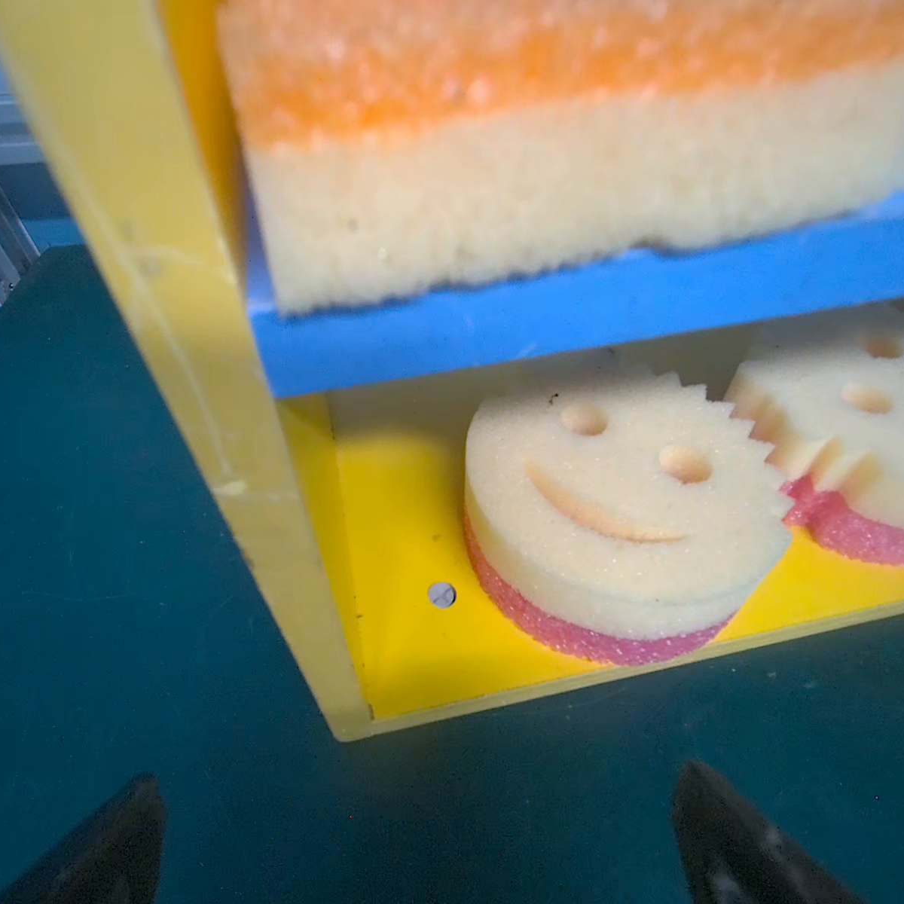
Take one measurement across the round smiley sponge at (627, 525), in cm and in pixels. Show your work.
Physical size ≈ 9.8 cm
Edge pixels: (625, 372), (630, 664)
Size in the image = sqrt((630 - 625)^2 + (664 - 372)^2) = 292 px
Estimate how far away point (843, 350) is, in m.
0.195
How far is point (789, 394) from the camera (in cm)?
18.0
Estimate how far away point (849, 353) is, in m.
0.194
